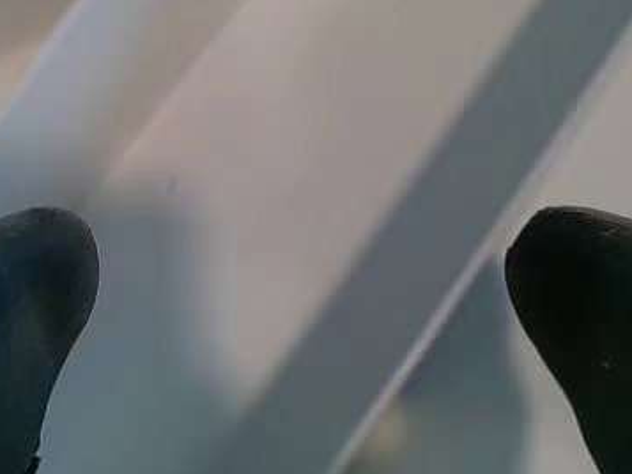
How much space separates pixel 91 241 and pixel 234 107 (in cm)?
6.0

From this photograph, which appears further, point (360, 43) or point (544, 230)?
point (360, 43)

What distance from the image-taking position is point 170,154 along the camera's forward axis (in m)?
0.145

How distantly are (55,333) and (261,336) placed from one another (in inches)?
1.74

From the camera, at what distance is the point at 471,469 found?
0.118 m

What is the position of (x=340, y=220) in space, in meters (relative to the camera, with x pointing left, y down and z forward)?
(-0.004, -0.003, 0.131)

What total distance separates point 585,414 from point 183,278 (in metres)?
0.075

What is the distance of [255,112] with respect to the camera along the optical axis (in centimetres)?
14.4

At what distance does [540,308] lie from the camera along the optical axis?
9.9 centimetres

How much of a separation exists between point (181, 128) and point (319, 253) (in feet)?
0.136

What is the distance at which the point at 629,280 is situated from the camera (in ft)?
0.267

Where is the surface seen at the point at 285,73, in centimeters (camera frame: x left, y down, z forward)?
(0.6, -3.4, 14.5)

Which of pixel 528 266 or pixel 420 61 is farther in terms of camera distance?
pixel 420 61

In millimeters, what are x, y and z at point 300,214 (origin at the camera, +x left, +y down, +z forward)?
(3, -4, 135)

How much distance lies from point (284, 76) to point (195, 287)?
0.153ft

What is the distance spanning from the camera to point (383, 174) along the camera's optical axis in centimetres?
13.1

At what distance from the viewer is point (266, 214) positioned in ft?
0.450

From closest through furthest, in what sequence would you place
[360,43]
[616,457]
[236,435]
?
[616,457] < [236,435] < [360,43]

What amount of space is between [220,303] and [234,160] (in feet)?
0.097

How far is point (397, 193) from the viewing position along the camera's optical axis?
0.129 m

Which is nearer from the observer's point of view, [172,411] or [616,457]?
[616,457]

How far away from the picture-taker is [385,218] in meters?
0.128

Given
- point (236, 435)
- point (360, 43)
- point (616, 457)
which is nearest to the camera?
point (616, 457)
